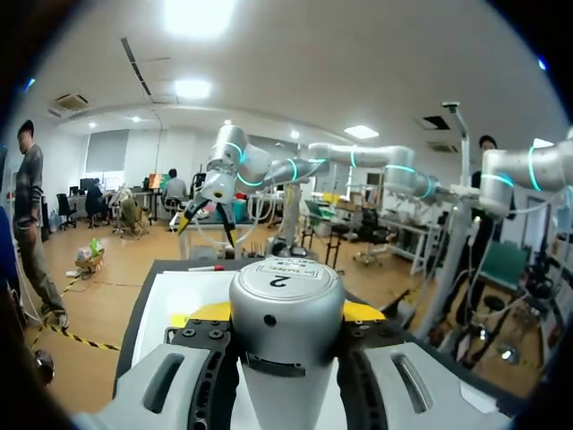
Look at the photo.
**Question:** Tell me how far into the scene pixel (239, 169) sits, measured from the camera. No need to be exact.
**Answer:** 584 mm

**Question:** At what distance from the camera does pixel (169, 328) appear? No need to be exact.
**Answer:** 222 mm

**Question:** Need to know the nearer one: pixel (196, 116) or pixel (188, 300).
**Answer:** pixel (188, 300)

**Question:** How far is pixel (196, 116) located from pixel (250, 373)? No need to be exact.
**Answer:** 4552 mm

